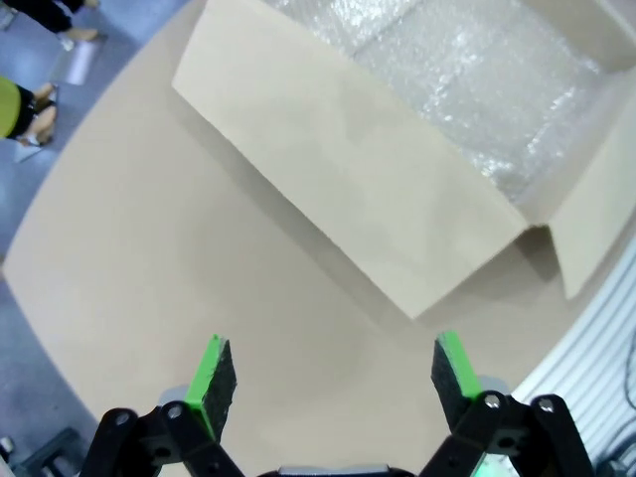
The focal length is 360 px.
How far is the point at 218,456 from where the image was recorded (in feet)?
0.248

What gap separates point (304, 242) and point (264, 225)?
1.74 inches

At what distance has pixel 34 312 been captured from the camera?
1.311ft

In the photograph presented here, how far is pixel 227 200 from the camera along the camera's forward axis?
36.2 cm

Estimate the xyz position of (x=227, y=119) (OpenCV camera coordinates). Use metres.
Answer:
(-0.086, -0.118, 0.321)

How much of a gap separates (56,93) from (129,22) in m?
0.559

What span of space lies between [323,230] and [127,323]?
0.850 ft

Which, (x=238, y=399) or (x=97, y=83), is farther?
(x=97, y=83)

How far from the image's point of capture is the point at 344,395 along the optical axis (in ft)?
1.129

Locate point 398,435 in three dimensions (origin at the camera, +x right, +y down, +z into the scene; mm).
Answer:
(85, 202, 336)

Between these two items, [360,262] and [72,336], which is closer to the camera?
[360,262]

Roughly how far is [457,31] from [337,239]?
0.869ft

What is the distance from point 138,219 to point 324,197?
223 millimetres

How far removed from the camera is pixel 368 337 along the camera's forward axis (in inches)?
13.49

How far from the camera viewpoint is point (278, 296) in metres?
0.354

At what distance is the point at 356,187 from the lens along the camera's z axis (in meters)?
0.284

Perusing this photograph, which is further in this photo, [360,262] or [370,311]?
[370,311]

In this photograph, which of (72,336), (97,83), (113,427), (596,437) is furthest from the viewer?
(97,83)

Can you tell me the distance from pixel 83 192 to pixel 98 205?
0.034m

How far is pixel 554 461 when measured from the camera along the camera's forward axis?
6.6 cm

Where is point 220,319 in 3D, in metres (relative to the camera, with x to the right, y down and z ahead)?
(-0.102, 0.079, 0.362)

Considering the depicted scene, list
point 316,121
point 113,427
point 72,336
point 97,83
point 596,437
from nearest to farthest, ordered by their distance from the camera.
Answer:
point 113,427
point 316,121
point 596,437
point 72,336
point 97,83

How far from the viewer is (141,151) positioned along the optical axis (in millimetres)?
378
